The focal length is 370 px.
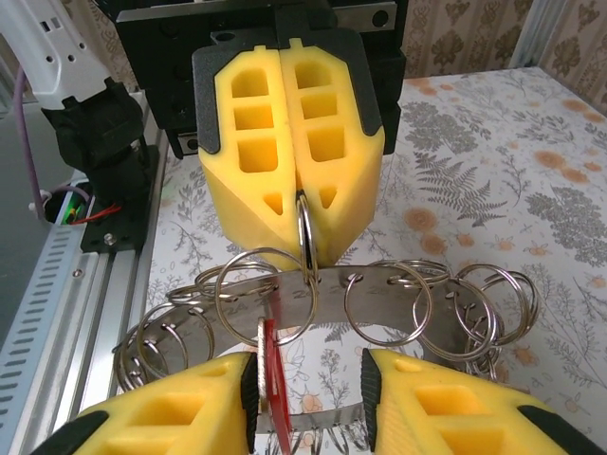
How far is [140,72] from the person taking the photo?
13.0 centimetres

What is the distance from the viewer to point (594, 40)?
2.134 ft

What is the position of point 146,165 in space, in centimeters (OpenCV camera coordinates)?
(-20.7, -8.0, 47.8)

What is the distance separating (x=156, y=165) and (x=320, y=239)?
1.620ft

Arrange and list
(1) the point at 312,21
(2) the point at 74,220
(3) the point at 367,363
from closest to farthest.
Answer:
(3) the point at 367,363, (1) the point at 312,21, (2) the point at 74,220

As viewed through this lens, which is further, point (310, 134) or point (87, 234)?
point (87, 234)

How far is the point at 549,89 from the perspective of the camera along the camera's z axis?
667 mm

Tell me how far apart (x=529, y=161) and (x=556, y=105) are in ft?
0.62

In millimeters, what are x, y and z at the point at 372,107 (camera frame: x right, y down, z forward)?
(19, -34, 104)

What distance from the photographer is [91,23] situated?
2.026 feet

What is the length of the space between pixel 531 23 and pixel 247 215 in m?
0.89

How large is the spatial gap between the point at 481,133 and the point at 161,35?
22.13 inches

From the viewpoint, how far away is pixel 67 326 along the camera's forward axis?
1.202 feet

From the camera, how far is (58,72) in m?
0.34

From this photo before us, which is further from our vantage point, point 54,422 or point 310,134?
point 54,422

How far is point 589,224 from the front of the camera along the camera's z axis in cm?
44.1

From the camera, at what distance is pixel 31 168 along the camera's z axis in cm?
44.1
